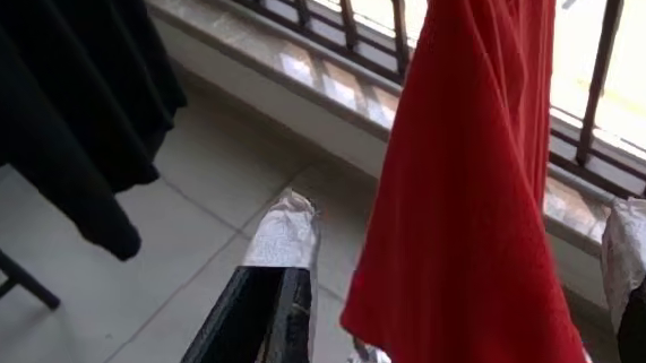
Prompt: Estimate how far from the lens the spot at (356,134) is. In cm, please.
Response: Approximately 150.3 cm.

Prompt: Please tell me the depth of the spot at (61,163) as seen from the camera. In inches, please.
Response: 35.4 in from the camera.

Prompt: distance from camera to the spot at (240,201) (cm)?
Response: Around 171.0 cm.

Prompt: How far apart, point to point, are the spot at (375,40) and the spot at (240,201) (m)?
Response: Roughly 0.491 m.

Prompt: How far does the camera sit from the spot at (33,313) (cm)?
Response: The camera is 164.9 cm from the spot at (33,313).

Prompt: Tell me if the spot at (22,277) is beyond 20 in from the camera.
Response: Yes

